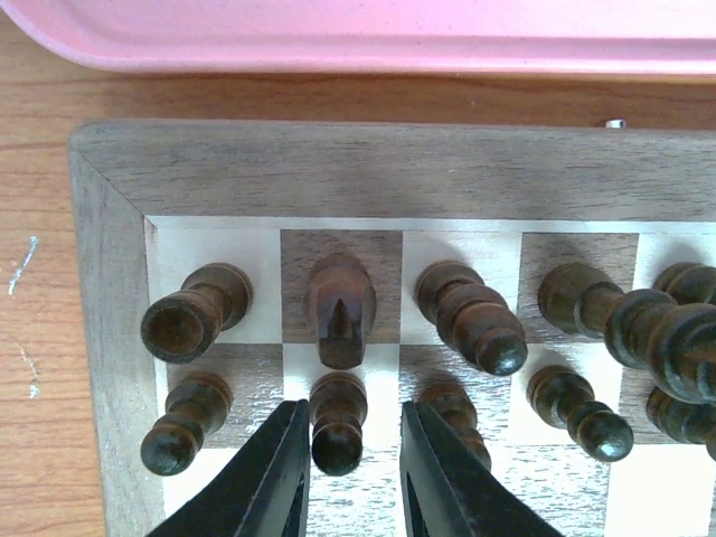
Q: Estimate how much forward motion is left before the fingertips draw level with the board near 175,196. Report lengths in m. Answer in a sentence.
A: Along the gripper's pointing direction, the board near 175,196 lies ahead of the fingertips by 0.032 metres.
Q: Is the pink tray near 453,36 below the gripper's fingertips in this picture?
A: No.
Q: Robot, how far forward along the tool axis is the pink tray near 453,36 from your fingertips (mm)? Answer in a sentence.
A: The forward distance from the fingertips along the tool axis to the pink tray near 453,36 is 67 millimetres.
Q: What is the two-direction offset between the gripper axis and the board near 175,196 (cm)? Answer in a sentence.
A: The in-plane displacement from the gripper axis to the board near 175,196 amounts to 4.5 centimetres to the left and 4.3 centimetres up.
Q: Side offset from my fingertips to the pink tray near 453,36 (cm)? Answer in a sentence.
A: The horizontal offset in the image from the tool tip to the pink tray near 453,36 is 2.7 centimetres to the right.
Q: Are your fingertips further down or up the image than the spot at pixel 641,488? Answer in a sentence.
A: In the image, the fingertips appear further up.
